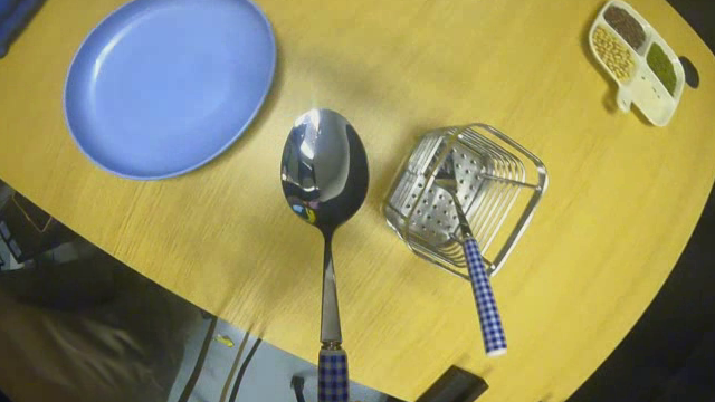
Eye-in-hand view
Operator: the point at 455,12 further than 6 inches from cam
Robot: yes
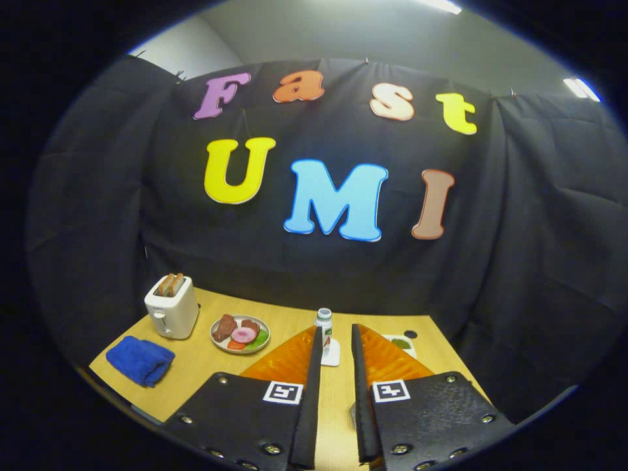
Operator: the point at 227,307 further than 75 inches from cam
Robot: no
